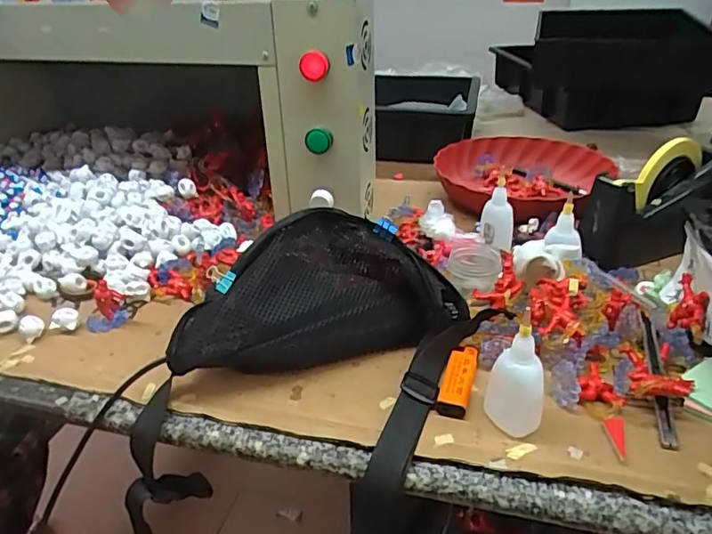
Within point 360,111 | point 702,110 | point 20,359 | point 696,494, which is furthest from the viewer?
point 702,110

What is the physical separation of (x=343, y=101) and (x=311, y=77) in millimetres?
42

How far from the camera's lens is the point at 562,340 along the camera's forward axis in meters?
0.471

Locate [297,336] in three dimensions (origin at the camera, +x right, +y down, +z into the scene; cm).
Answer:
(-4.9, 5.9, 46.8)

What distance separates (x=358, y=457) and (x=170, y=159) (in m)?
0.610

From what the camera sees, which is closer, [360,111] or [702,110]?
[360,111]

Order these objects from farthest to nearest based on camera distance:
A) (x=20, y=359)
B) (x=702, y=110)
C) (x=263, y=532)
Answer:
1. (x=263, y=532)
2. (x=702, y=110)
3. (x=20, y=359)

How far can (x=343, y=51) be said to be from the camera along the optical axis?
1.966 ft

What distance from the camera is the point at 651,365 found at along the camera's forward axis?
475mm

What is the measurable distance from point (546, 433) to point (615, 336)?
0.500ft

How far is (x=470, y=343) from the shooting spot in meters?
0.503

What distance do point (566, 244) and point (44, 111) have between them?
1125 millimetres

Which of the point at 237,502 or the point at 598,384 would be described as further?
the point at 237,502

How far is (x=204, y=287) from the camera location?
59.9 centimetres

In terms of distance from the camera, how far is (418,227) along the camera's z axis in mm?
685

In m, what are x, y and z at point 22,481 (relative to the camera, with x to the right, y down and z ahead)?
(-0.486, 0.314, 0.810)

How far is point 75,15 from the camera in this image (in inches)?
26.72

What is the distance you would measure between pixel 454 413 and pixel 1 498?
2.364 ft

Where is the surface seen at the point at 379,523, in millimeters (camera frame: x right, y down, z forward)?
(17, 190, 411)

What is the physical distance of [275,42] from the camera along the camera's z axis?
24.75 inches

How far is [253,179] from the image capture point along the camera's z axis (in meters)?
0.766

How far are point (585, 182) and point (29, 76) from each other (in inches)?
44.12

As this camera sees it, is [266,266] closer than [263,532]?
Yes
